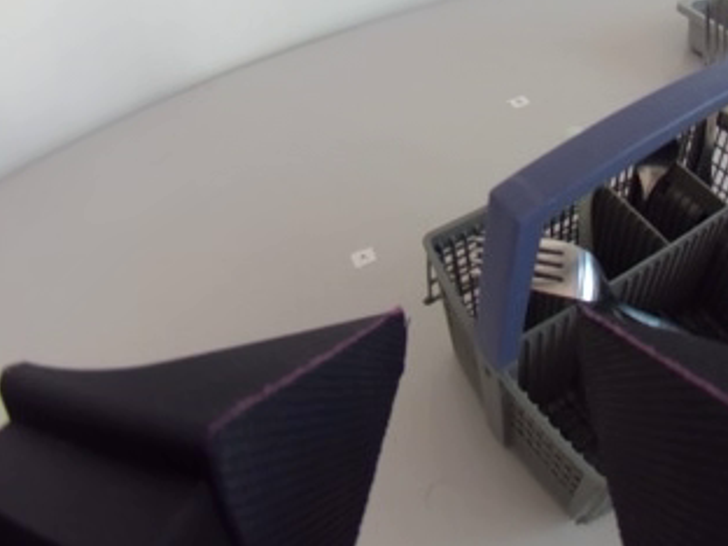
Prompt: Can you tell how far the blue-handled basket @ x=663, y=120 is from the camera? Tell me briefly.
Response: About 145 mm.

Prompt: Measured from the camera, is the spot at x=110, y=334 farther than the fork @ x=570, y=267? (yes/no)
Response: yes

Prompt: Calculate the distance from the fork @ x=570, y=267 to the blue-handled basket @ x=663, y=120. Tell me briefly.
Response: 87 mm

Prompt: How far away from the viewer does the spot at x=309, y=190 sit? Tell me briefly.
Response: Estimated at 480 mm.

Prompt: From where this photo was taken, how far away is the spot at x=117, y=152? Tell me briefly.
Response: Estimated at 593 mm.

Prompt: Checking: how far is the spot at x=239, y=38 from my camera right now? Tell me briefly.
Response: Roughly 633 mm.

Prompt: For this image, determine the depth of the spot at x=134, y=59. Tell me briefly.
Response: Maybe 604 mm.

